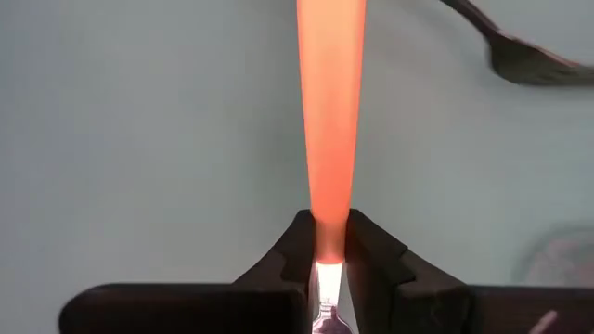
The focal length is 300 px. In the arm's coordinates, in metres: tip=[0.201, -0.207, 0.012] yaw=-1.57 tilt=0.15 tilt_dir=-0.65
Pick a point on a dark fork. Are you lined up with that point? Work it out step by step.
Dark fork: at (524, 64)
Going straight down, the gripper lands at: (327, 222)
Offset right in the image ≈ 0.087 m
Offset up in the image ≈ 0.057 m
Image right, in the arm's axes = (cos(yaw), sin(yaw)) = (cos(-1.57), sin(-1.57)) = (0.001, -1.000)
Image up, in the arm's axes = (-sin(yaw), cos(yaw)) = (1.000, 0.001)
Move = offset right × image right + offset up × image up = 0.087 × (0.001, -1.000) + 0.057 × (1.000, 0.001) = (0.057, -0.087) m
Goal = tip + move = (0.201, -0.207) + (0.057, -0.087) = (0.258, -0.294) m
Distance to move = √(0.057² + (-0.087)²) = 0.104 m
Lined up (within 0.02 m)? 0.104 ≥ 0.02, so no
